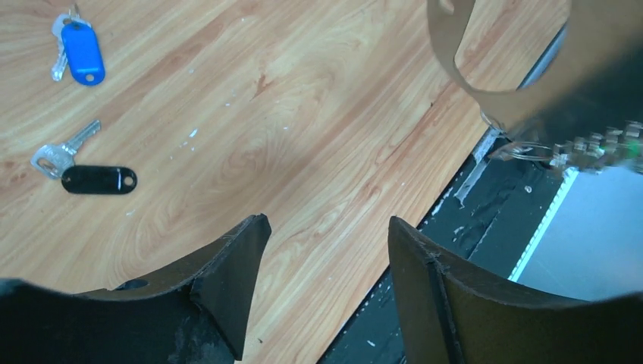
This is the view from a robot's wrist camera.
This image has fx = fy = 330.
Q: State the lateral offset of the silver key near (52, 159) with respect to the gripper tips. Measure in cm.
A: left by 20.1 cm
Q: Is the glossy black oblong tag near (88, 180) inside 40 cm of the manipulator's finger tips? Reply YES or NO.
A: YES
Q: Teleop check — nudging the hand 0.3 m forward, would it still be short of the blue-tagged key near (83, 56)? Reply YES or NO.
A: NO
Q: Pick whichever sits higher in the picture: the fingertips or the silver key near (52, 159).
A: the silver key near (52, 159)
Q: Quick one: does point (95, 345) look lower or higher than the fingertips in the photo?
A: lower
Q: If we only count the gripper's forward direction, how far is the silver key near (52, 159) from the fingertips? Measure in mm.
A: 83 mm
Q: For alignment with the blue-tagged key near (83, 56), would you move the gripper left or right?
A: left
